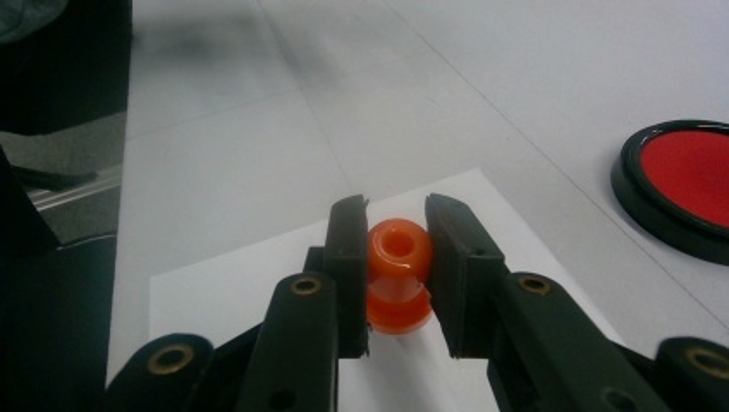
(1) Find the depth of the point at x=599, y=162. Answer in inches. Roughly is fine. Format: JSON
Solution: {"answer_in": 7}
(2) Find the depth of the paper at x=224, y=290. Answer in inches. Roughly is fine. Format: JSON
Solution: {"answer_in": 6}
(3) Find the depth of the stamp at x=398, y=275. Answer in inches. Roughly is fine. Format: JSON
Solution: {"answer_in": 3}
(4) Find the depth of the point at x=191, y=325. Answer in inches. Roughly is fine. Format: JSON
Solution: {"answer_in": 5}
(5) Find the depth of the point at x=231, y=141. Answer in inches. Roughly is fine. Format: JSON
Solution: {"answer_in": 8}
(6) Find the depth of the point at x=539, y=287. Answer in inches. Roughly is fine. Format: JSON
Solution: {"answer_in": 3}
